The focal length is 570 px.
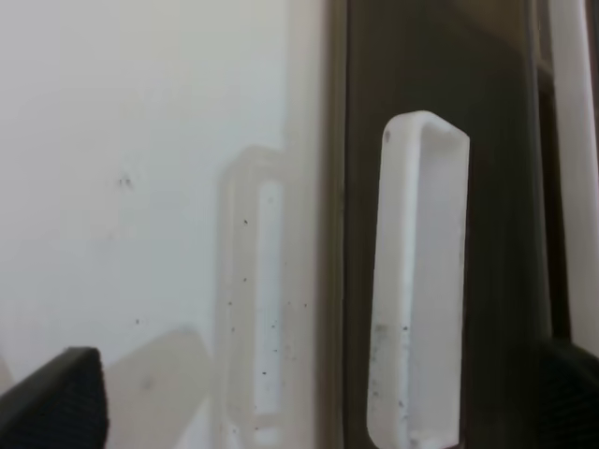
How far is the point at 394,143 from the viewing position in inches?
6.13

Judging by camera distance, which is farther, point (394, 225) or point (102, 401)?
point (394, 225)

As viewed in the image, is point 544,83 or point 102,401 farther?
point 544,83

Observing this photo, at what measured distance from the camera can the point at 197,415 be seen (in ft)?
0.574

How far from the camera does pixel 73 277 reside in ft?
0.496

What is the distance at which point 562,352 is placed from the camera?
10.7 cm

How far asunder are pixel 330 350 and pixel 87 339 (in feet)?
0.313

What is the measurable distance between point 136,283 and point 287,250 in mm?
60

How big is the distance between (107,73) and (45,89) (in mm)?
18

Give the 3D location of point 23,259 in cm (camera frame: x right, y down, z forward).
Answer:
(-6.9, 0.8, 14.3)

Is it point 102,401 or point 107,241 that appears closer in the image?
point 102,401

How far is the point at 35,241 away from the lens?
14.5 cm

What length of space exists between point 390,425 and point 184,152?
0.099 m

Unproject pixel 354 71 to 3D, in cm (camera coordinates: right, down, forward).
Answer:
(2.0, -6.0, 22.2)

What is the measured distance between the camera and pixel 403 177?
153mm

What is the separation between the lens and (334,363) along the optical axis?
8.59 inches

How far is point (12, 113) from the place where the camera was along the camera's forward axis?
14.3 centimetres

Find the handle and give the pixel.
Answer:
(416, 282)
